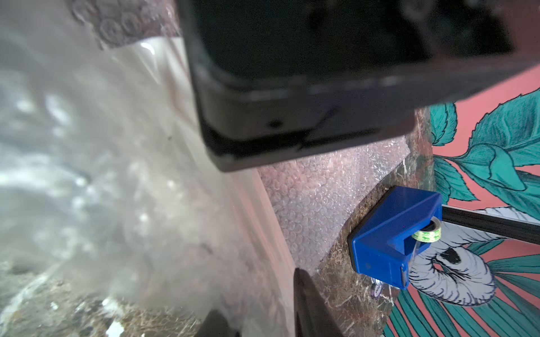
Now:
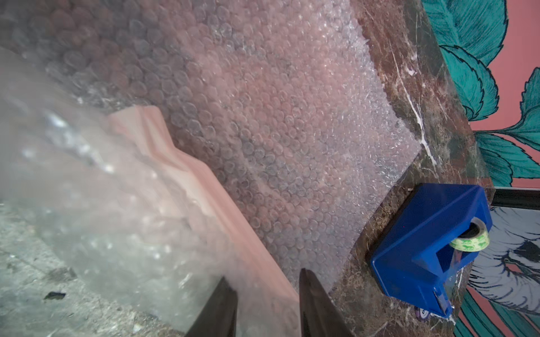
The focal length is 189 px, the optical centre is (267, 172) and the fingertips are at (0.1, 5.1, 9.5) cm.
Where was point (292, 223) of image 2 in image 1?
[303, 192]
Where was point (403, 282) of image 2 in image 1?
[375, 259]
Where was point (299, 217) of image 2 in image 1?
[309, 187]
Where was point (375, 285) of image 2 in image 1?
[349, 263]
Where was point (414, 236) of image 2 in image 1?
[389, 224]
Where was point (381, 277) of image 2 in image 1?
[357, 255]
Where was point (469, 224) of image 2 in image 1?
[429, 221]
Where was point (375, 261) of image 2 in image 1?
[355, 241]
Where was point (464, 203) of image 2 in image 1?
[428, 204]
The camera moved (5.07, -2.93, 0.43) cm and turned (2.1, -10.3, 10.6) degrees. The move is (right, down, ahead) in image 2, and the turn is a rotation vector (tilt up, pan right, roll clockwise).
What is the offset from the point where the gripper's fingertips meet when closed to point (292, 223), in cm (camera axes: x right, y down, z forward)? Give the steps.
Same point in image 1: (303, 192)
Lens distortion: small
With the camera's turn undone = (303, 192) rotated by (-2.1, 10.3, -10.6) degrees = (344, 190)
Shift in x = 344 − 292 = 52 px
Pixels from centre = 344 − 267 = 77 px
Depth = (focal length × move right − pixels from centre × move ahead) ÷ shift = (189 × 5.07 − 77 × 0.43) ÷ 52 = (958.23 − 33.11) ÷ 52 = 925.12 ÷ 52 = 17.8 cm
Right of the camera ≈ 2.4 cm
Down from the camera ≈ 4.4 cm
From the fingertips = (right, down, depth) − fingertips = (2.4, 4.4, 17.8) − (0.1, 5.1, 9.5) = (2.3, -0.7, 8.3) cm
Is that point where the fingertips would close? no
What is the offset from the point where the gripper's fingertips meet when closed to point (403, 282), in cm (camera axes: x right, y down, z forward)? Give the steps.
Same point in image 1: (375, 259)
Lens distortion: small
With the camera's turn undone = (375, 259) rotated by (-2.1, 10.3, -10.6) degrees = (447, 252)
Shift in x = 447 − 403 = 44 px
Pixels from centre = 447 − 267 = 180 px
Depth = (focal length × move right − pixels from centre × move ahead) ÷ shift = (189 × 5.07 − 180 × 0.43) ÷ 44 = (958.23 − 77.4) ÷ 44 = 880.83 ÷ 44 = 20.0 cm
Right of the camera ≈ 14.4 cm
Down from the camera ≈ 10.9 cm
From the fingertips = (right, down, depth) − fingertips = (14.4, 10.9, 20.0) − (0.1, 5.1, 9.5) = (14.3, 5.8, 10.5) cm
Is that point where the fingertips would close? no
